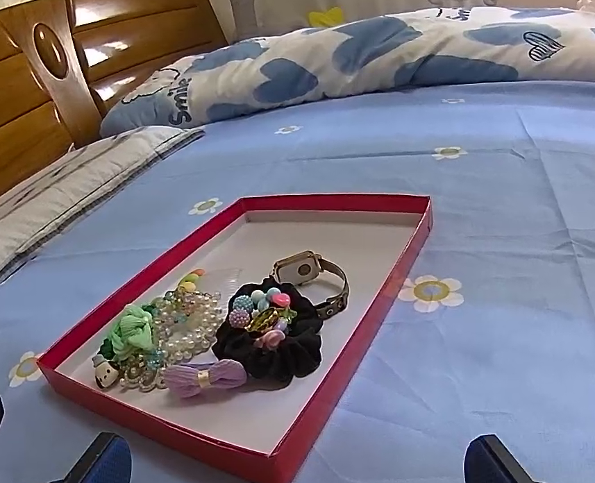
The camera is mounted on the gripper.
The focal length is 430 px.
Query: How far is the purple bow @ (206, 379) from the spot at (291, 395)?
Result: 4.9 centimeters
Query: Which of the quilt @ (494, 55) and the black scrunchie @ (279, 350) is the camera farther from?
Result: The quilt
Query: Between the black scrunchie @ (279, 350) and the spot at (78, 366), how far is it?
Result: 16.7 centimeters
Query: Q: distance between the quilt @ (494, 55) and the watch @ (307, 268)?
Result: 74.8 centimeters
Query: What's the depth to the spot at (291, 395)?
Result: 22.3 centimeters
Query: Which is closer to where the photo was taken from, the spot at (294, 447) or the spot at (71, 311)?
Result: The spot at (294, 447)
